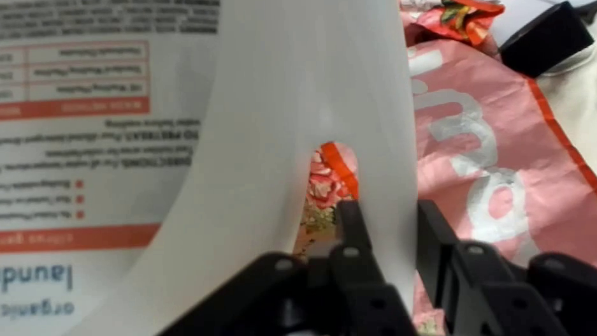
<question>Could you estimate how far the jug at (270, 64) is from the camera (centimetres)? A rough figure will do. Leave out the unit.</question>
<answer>14</answer>
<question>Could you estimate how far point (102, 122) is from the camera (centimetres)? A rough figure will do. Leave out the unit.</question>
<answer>12</answer>
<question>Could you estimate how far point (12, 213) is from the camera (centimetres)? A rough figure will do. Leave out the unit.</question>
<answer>12</answer>
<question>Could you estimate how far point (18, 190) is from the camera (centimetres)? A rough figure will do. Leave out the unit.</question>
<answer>12</answer>
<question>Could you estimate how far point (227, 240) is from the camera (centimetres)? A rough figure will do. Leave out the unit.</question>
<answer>13</answer>
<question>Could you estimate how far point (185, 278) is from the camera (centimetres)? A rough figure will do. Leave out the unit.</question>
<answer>12</answer>
